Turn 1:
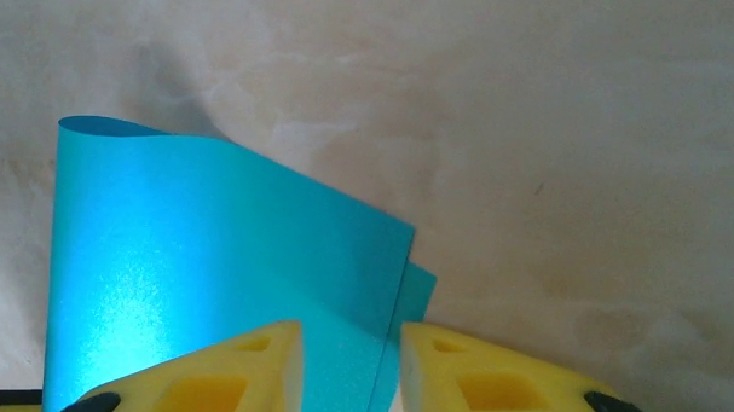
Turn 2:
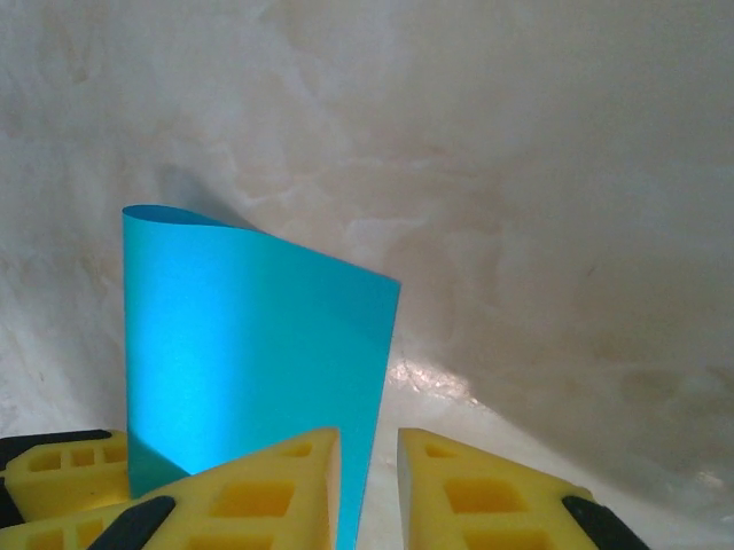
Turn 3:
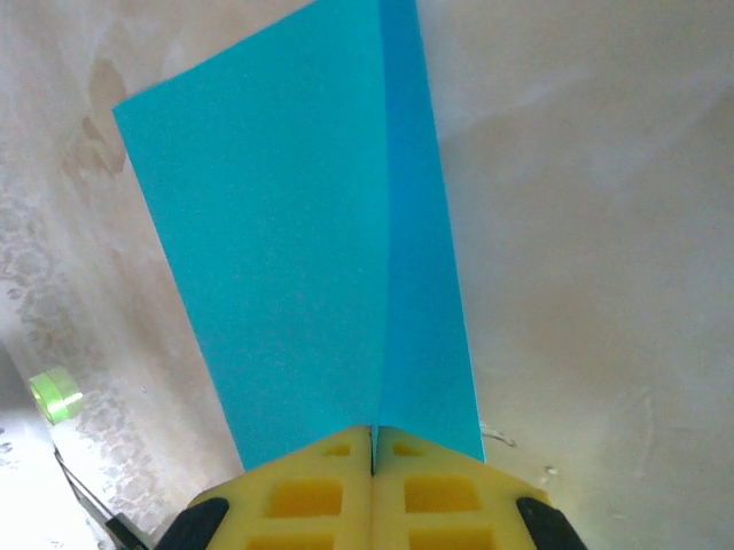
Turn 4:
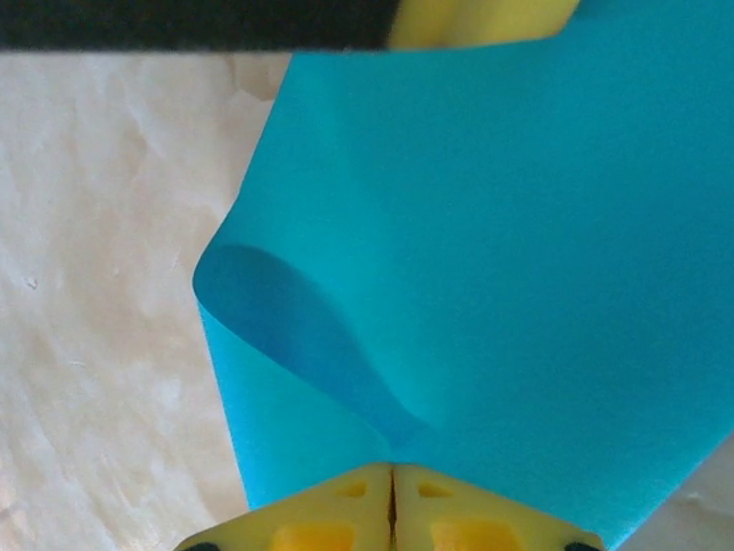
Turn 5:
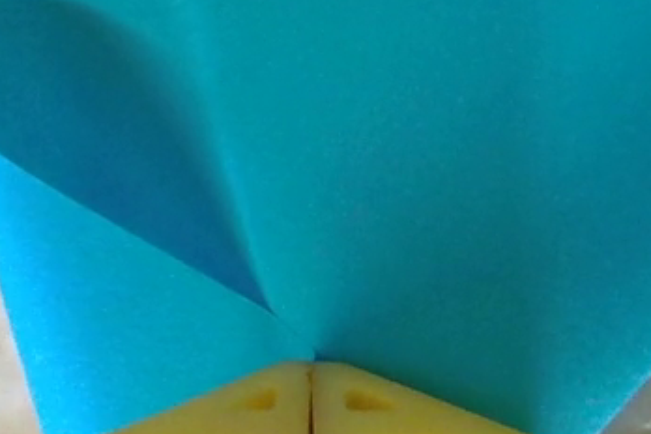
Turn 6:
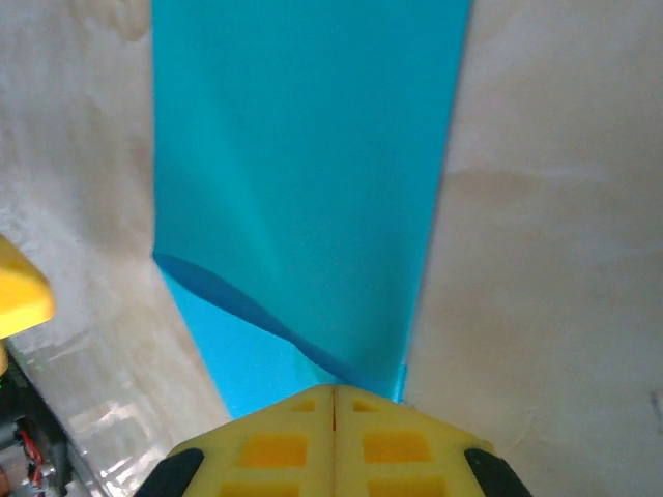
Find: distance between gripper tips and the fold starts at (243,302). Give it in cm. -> 4.3 centimetres
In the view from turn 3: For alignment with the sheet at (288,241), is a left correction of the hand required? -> Yes
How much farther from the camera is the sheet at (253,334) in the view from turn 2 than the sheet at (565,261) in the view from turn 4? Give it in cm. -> 5.5 centimetres
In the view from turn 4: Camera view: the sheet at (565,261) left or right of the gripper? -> Right
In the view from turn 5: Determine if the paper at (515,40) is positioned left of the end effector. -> No
